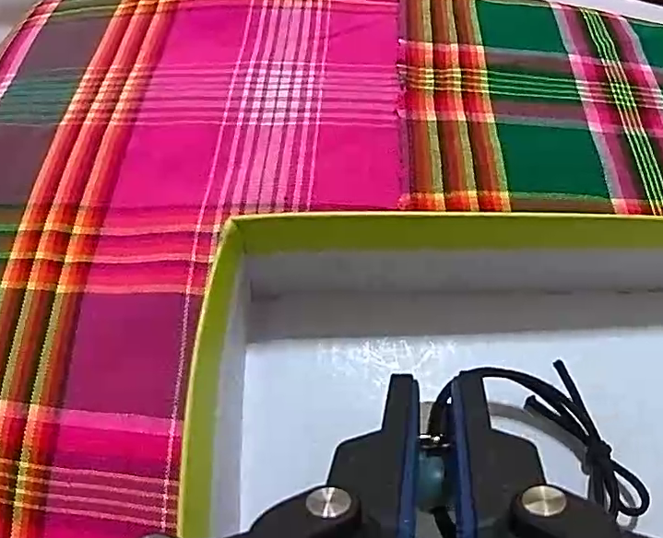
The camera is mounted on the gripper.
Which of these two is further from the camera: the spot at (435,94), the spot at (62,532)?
the spot at (435,94)
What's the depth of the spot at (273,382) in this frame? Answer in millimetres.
roughly 139 millimeters
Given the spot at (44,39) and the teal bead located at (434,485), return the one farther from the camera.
the spot at (44,39)
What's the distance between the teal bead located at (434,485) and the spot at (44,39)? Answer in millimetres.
roughly 229 millimeters
